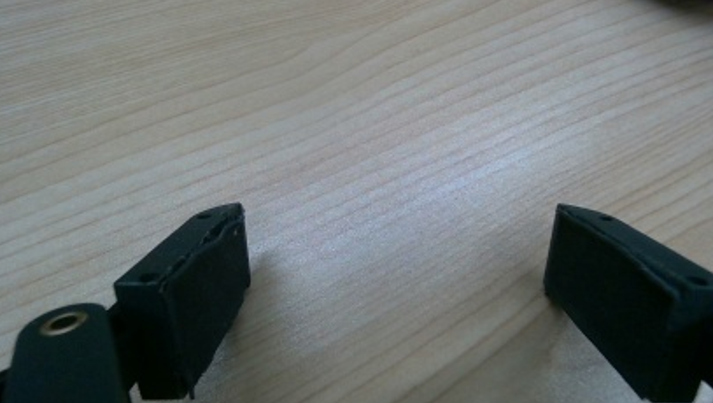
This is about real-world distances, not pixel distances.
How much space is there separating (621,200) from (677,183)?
0.020m

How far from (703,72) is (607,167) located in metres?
0.063

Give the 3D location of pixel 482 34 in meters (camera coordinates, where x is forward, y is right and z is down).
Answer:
(0.151, 0.050, -0.067)

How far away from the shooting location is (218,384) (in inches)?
3.64

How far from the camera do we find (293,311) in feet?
0.330

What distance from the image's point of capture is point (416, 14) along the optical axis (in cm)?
15.7

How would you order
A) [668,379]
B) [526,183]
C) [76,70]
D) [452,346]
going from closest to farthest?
[668,379] < [452,346] < [526,183] < [76,70]

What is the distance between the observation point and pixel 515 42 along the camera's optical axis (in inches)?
5.85

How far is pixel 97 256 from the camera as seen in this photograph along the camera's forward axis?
10.8cm

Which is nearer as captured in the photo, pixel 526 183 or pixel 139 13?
pixel 526 183

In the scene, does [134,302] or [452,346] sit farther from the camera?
[452,346]

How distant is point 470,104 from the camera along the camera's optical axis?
0.439ft

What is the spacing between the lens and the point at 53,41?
5.97 inches

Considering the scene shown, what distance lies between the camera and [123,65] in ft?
0.475

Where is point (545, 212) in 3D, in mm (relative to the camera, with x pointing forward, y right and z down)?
(113, 57, 3)

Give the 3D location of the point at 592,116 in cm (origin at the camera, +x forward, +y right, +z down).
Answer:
(13.0, 8.2, -2.9)

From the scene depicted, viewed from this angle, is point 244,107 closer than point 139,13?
Yes

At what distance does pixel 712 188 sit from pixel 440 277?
9.1 cm

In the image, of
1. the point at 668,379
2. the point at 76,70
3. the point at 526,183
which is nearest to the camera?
the point at 668,379

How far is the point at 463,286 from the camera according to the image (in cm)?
10.3

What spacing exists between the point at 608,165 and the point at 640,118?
0.026 metres

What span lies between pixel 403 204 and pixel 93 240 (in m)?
0.092

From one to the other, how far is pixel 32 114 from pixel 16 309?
71 millimetres
